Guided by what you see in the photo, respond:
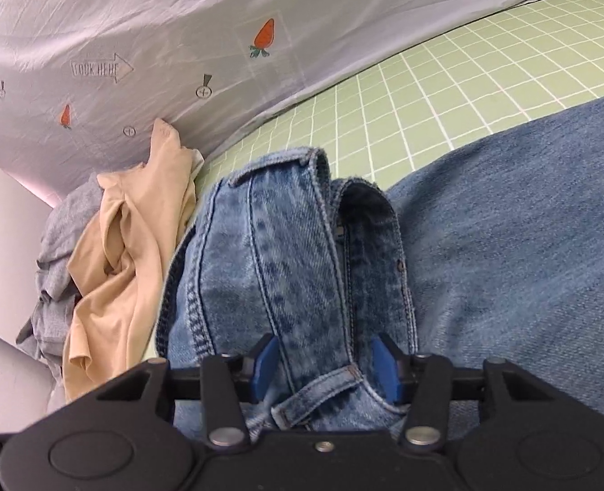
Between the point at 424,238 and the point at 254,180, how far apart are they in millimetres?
115

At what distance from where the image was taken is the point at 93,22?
0.41 meters

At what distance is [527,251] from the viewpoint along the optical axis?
16.1 cm

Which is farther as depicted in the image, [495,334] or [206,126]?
[206,126]

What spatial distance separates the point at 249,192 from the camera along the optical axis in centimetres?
15.7

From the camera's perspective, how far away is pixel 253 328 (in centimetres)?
13.5

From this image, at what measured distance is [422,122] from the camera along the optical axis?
11.75 inches

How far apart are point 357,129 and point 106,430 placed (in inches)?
14.50

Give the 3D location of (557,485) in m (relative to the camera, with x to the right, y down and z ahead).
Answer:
(0.040, 0.038, 0.031)

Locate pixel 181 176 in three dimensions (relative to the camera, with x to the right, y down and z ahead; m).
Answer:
(-0.193, -0.111, 0.508)

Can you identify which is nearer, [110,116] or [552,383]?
[552,383]

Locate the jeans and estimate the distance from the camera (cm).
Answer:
[294, 260], 14.3 cm

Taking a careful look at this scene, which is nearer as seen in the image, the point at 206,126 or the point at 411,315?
the point at 411,315

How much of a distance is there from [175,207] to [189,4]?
322 mm

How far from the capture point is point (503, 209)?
0.607 ft

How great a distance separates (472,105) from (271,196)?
0.24 meters

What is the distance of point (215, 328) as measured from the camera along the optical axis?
0.14 m

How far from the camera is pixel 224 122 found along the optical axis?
0.57 meters
